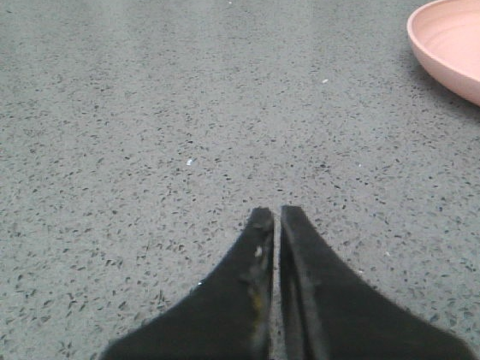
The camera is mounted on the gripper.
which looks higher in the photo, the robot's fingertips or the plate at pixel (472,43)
the plate at pixel (472,43)
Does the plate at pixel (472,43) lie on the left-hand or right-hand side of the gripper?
right
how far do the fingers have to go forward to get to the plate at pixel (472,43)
about 9.1 in
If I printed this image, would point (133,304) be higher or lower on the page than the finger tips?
lower
